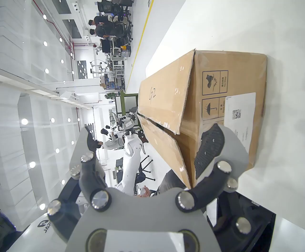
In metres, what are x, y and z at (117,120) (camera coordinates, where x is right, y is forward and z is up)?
(-0.176, 0.604, 0.001)

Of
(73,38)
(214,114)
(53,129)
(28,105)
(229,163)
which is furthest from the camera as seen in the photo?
(73,38)

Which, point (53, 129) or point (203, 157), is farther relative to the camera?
point (53, 129)

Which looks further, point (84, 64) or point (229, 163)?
point (84, 64)

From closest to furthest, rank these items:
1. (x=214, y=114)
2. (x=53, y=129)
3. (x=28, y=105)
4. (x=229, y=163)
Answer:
(x=229, y=163)
(x=214, y=114)
(x=28, y=105)
(x=53, y=129)

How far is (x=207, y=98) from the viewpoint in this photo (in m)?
0.17

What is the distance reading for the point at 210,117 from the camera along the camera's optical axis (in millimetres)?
174

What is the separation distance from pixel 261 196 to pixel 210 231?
0.32 m

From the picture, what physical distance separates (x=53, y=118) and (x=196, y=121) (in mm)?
6519

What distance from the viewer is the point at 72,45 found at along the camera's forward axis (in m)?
5.82

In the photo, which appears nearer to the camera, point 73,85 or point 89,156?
point 89,156

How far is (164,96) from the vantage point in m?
0.23

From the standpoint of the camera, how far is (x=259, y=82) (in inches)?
7.49

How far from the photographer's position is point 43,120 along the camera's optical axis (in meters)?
4.42

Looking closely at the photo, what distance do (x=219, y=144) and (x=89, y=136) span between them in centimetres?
10.9

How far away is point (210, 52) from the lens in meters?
0.15

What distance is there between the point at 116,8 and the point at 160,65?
4.30 metres

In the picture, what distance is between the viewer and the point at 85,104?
21.256 ft

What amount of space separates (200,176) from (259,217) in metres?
0.79

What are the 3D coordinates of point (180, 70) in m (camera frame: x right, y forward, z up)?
(0.046, 0.176, 0.079)

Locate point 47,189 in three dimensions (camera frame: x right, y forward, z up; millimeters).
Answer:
(-3966, 4008, -2648)

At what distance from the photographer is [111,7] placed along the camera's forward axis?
10.780 ft

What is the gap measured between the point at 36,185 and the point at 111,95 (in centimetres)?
460.9
